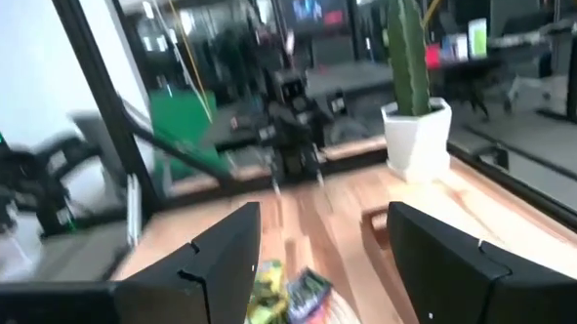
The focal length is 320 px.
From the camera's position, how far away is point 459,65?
231.6cm

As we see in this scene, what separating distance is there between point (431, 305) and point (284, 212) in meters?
0.58

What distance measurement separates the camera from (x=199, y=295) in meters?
0.06

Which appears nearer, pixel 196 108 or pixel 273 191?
pixel 273 191

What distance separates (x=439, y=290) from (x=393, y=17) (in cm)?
60.8

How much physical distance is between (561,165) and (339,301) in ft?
8.26

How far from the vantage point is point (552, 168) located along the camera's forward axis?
2.13 meters

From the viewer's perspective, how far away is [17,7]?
1.97m

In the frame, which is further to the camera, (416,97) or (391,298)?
(416,97)

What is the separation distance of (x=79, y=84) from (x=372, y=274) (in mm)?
2531

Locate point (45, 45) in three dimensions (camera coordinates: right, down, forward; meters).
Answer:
(-1.569, -0.754, 2.074)

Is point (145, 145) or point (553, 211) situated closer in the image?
point (553, 211)

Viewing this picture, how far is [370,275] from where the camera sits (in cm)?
43.6

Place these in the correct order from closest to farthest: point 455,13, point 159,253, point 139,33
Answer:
point 159,253, point 139,33, point 455,13

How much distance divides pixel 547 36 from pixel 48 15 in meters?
3.56

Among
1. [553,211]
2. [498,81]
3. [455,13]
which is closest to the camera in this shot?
[553,211]

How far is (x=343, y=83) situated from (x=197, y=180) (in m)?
0.61

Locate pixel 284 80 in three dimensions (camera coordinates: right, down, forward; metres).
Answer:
(-0.006, -0.146, 0.568)

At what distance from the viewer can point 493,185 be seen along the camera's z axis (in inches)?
22.48

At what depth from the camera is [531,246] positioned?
0.42 m

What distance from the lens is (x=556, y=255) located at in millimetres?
396

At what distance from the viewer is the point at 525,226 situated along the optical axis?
45.4 cm

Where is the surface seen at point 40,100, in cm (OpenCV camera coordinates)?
(-155.0, -38.8, 201.2)
